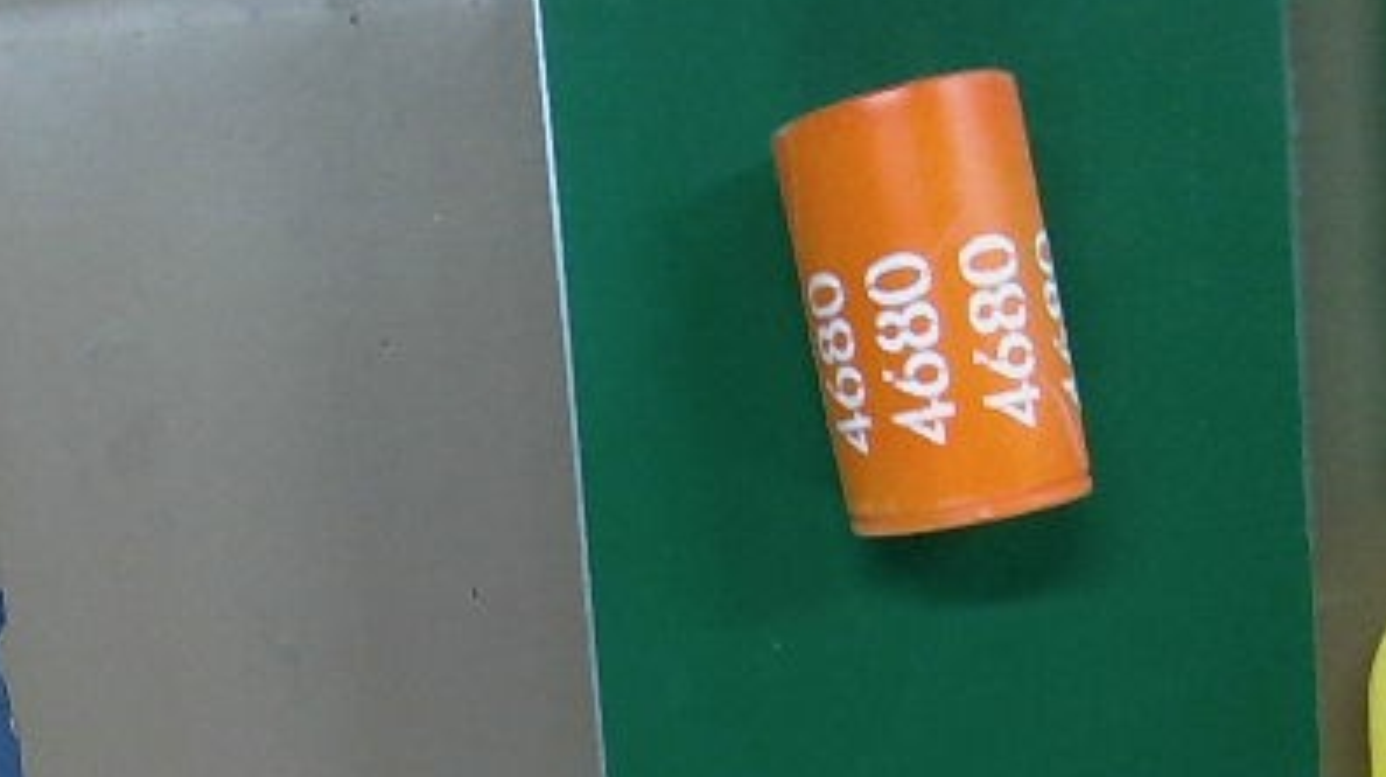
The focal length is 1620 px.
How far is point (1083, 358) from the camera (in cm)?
33.0
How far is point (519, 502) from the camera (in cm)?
41.2
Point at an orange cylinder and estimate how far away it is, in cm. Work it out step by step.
Position in the image: (911, 201)
Edges: (888, 89), (975, 522)
Apparent size = √((975 − 888)² + (522 − 89)²) = 442 px
Physical size ≈ 8.3 cm
Depth = focal length × physical size ÷ apparent size = 1620 × 8.3 ÷ 442 = 30.4 cm
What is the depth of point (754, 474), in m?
0.336
